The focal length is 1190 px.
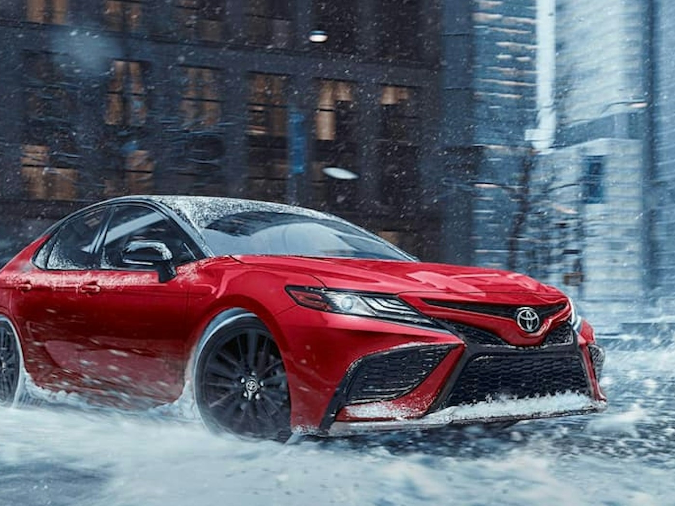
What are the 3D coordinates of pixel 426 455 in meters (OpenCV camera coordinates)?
(0.38, 0.87, 5.12)

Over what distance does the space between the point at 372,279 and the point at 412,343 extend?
0.34m

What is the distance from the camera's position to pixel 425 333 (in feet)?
15.6

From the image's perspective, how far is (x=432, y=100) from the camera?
122ft

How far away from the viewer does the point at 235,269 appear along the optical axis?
5272mm

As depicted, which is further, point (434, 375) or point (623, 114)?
point (623, 114)

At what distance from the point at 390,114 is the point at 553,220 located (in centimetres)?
617

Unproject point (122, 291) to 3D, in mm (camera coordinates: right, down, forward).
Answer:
(-1053, 187, 5797)

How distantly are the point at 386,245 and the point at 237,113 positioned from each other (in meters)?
28.7

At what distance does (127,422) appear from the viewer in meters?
6.00

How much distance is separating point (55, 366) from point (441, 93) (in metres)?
32.0

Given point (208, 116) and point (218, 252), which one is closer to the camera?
point (218, 252)

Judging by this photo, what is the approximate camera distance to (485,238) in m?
36.5

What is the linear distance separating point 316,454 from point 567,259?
30525 mm

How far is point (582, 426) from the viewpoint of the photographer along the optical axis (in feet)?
20.8

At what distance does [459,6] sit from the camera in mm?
38179

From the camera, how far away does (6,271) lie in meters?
7.23

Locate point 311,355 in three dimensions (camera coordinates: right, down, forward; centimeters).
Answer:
(-11, 41, 480)

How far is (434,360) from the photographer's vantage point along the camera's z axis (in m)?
4.77

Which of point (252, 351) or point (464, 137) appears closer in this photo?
point (252, 351)

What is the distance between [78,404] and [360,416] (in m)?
1.98
